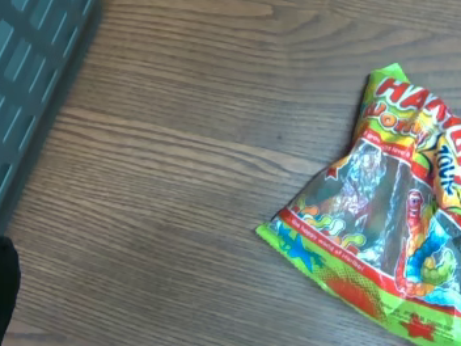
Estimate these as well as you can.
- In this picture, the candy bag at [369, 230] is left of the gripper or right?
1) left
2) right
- 2
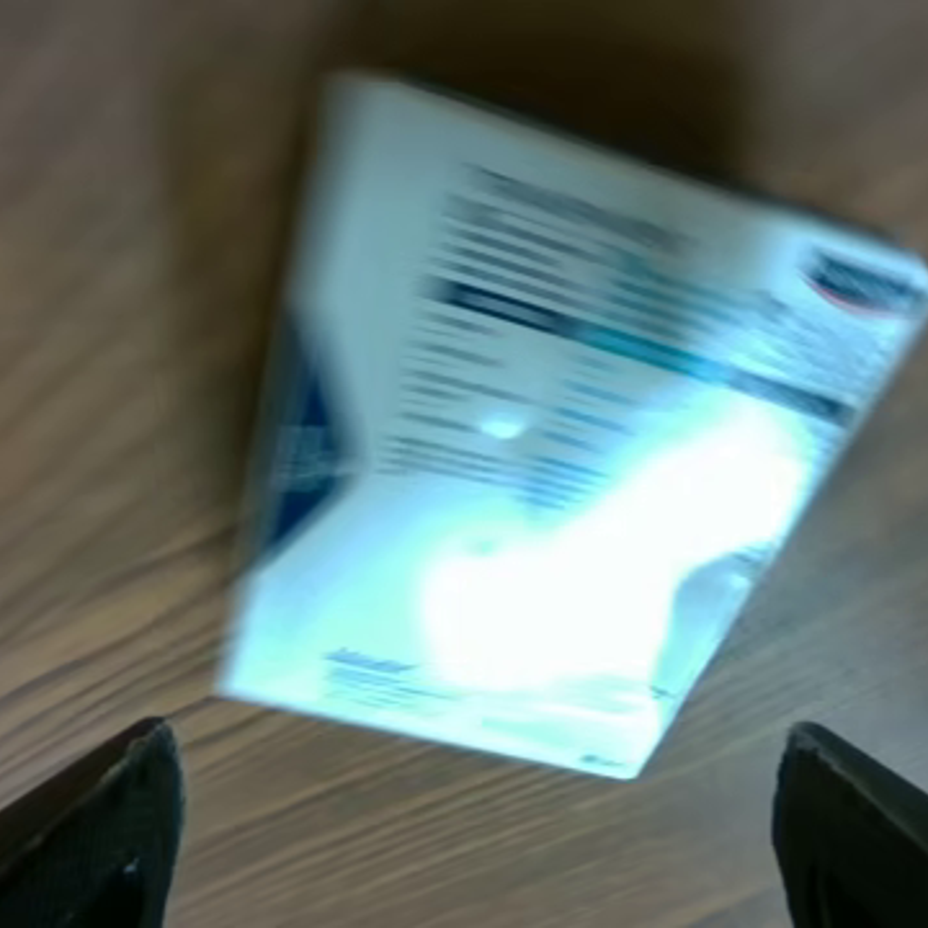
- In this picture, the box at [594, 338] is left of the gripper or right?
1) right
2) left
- 1
